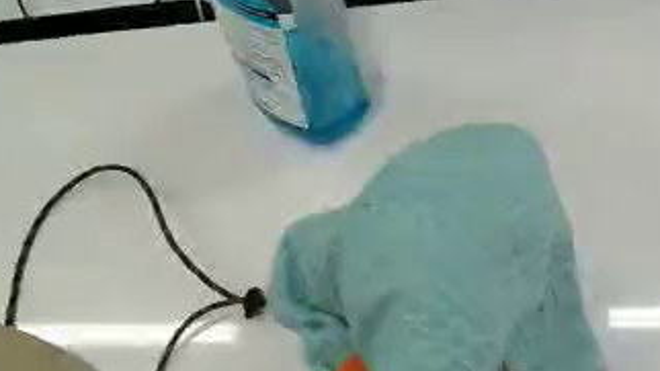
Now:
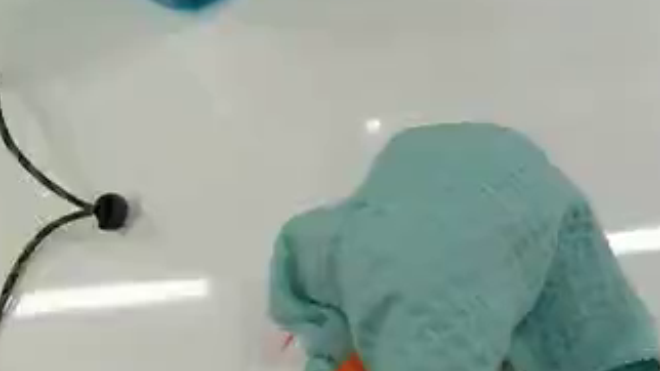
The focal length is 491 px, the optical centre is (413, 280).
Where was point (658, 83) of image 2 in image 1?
out of view
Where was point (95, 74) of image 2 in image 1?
[234, 190]
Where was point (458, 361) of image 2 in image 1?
moved
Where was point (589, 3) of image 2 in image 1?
out of view
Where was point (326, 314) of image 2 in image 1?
moved
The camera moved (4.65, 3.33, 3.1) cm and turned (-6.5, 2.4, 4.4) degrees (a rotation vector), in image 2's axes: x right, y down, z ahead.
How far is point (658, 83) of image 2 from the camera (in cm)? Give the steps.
Match in image 1: out of view, so can't triangulate
Estimated depth ≈ 25.6 cm
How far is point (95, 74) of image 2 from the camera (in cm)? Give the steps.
Match in image 1: (234, 190)
Lens distortion: small
With the camera's turn undone = (234, 190) rotated by (6.5, -2.4, -4.4) degrees = (196, 145)
Disparity in x = 196 − 95 = 101 px
Pixels from centre = 196 − 413 = -217 px
Depth = (focal length × move right − pixels from centre × move ahead) / disparity = (491 × 4.65 − (-217) × 3.1) / 101 = (2283.15 − (-672.7)) / 101 = 2955.85 / 101 = 29.3 cm
